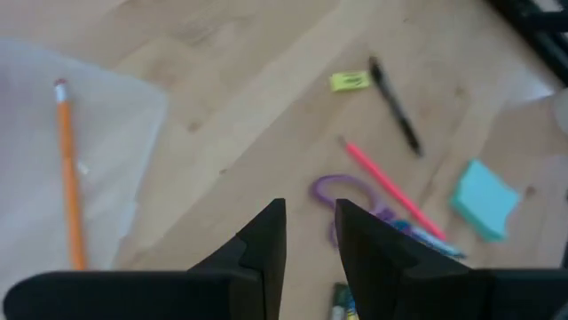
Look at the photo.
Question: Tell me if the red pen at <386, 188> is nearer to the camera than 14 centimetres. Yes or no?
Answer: no

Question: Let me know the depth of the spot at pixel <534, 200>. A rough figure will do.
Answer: 41 centimetres

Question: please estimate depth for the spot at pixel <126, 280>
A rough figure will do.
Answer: 4 centimetres

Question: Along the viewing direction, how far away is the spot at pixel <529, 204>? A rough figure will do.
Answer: 40 centimetres

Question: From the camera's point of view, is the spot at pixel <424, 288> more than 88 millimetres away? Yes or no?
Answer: no

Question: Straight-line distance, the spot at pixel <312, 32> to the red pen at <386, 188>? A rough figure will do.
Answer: 21 centimetres

